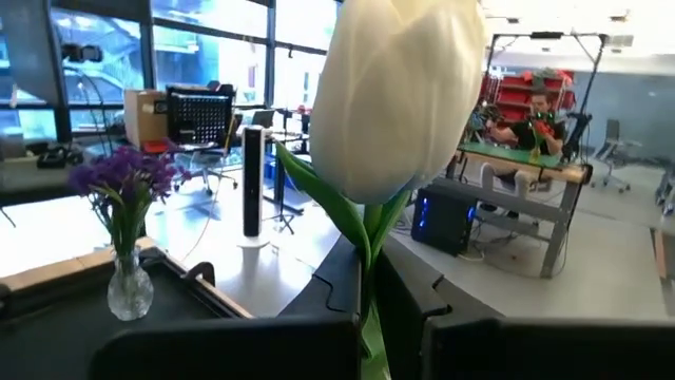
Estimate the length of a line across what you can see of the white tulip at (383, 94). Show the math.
Actual span ≈ 3.9 cm
Opposite edges: (319, 83), (471, 111)
Apparent span = √((471 - 319)² + (111 - 83)²) = 155 px
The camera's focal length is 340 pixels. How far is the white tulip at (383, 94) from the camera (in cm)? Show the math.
Distance from the camera = focal length × actual span / apparent span = 340 × 3.9 / 155 = 8.6 cm
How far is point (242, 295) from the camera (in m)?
2.17
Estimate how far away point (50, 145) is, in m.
1.11
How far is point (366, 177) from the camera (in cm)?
8.5
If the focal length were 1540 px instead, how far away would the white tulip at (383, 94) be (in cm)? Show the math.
Distance from the camera = focal length × actual span / apparent span = 1540 × 3.9 / 155 = 38.7 cm
